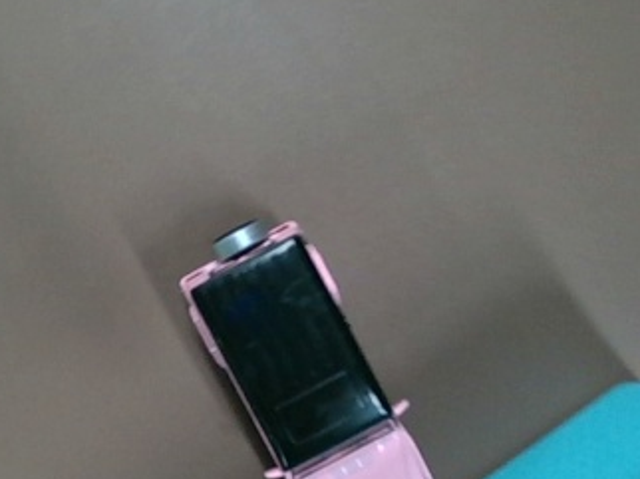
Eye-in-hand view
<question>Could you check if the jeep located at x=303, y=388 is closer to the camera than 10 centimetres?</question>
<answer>no</answer>
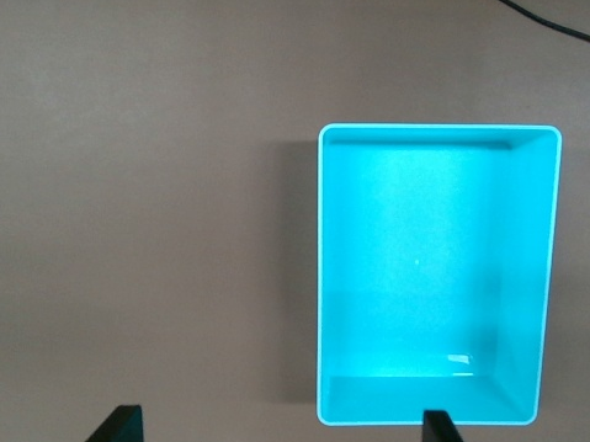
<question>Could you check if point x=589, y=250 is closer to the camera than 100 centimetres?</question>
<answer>yes</answer>
